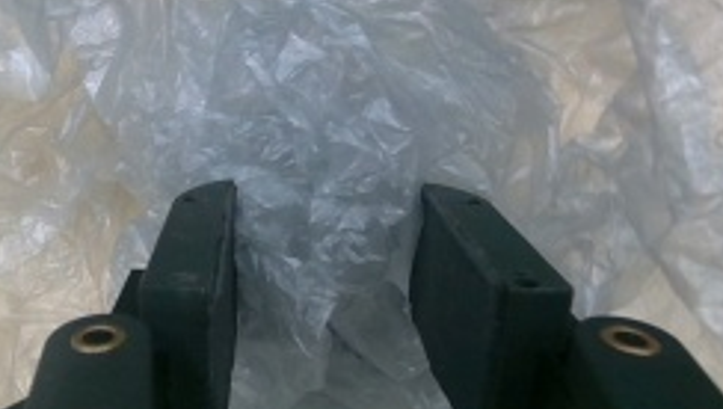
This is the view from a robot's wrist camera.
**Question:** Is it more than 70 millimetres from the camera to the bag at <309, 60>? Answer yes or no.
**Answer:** yes

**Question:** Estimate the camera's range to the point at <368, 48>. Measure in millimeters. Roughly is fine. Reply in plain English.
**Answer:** It's about 119 millimetres away.

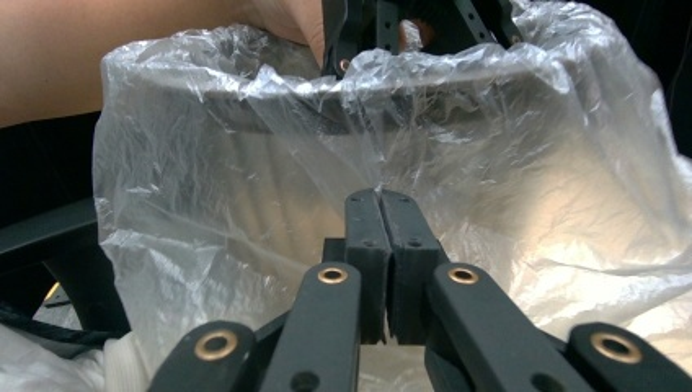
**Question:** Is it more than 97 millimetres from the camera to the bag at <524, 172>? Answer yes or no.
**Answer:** yes

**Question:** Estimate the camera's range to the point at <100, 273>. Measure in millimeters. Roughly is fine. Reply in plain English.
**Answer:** It's about 415 millimetres away.

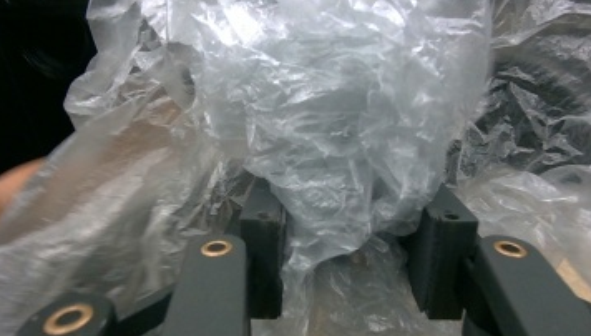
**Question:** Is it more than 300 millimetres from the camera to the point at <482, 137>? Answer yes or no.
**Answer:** no

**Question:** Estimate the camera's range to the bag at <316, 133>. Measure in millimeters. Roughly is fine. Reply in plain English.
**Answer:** It's about 88 millimetres away.

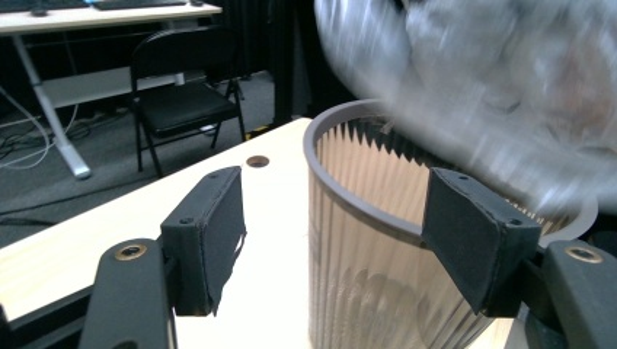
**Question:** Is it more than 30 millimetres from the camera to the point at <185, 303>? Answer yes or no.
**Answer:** yes

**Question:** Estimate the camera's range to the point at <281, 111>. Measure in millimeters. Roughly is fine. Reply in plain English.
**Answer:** It's about 1901 millimetres away.

